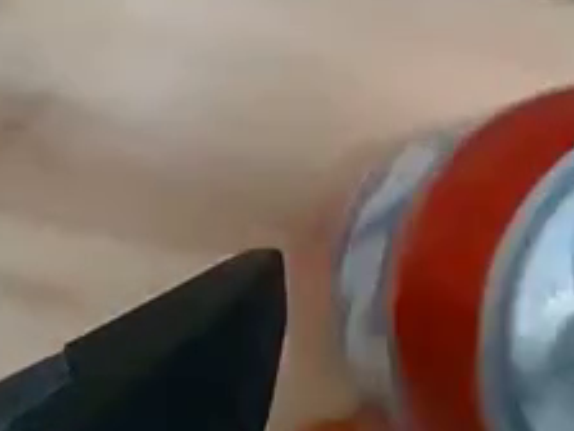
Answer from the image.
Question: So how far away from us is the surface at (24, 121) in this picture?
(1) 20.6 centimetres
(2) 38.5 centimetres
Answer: (1)

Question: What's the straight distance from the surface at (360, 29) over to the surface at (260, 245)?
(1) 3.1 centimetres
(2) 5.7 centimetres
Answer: (2)

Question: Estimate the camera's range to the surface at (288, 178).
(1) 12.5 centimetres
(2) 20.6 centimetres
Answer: (2)

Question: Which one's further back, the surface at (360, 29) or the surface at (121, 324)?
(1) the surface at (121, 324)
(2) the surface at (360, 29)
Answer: (2)

